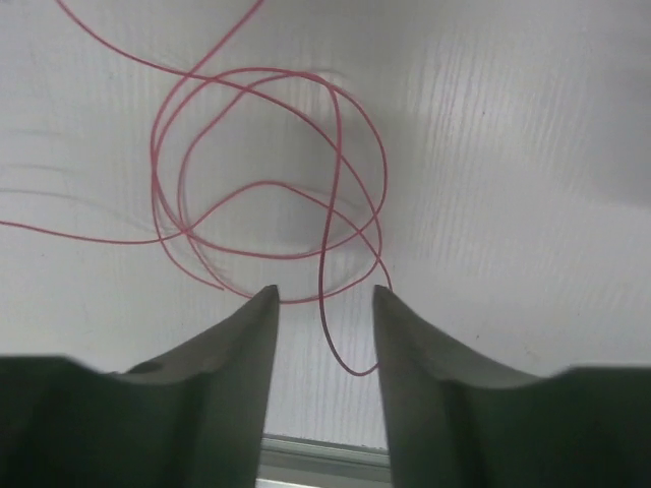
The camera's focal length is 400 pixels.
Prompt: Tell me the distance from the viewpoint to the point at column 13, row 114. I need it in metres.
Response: approximately 0.176 metres

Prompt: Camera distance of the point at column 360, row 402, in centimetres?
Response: approximately 22.8 centimetres

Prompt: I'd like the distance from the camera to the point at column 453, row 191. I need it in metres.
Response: approximately 0.175 metres

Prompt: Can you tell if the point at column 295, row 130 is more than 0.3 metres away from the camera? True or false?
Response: false

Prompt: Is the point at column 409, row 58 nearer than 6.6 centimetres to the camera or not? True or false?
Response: false

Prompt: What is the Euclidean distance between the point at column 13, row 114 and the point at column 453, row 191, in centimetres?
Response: approximately 19.9 centimetres

